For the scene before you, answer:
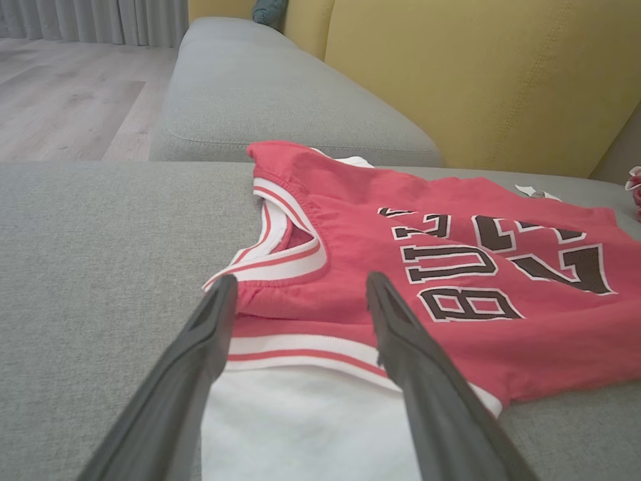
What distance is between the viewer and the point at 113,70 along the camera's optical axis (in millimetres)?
2105

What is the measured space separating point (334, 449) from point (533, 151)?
0.69 meters

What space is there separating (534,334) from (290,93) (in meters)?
0.65

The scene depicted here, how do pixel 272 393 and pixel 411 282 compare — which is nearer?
pixel 272 393

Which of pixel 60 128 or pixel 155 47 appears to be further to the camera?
pixel 155 47

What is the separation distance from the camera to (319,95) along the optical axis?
721mm

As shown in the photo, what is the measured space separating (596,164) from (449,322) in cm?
76.8

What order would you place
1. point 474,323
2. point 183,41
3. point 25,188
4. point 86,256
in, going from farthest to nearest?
point 183,41 → point 25,188 → point 86,256 → point 474,323

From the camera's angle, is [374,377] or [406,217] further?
[406,217]

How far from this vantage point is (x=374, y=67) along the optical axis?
40.70 inches

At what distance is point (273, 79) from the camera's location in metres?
0.77

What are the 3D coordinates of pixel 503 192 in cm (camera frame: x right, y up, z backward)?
(18.9, 4.9, -34.8)

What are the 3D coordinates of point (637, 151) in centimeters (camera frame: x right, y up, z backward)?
(63.5, 17.8, -66.9)

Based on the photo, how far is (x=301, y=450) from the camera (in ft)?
0.46

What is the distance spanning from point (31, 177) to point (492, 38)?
74.7 cm

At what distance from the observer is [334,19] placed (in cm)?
134.1

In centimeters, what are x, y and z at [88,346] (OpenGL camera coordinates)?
(-12.1, -5.5, -15.8)

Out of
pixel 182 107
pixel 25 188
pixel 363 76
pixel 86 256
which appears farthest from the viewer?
pixel 363 76

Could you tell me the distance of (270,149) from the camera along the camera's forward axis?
301mm

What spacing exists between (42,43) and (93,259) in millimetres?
3649

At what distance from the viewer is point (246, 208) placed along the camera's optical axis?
0.934ft

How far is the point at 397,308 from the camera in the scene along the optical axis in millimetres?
88

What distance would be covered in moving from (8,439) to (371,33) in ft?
4.01
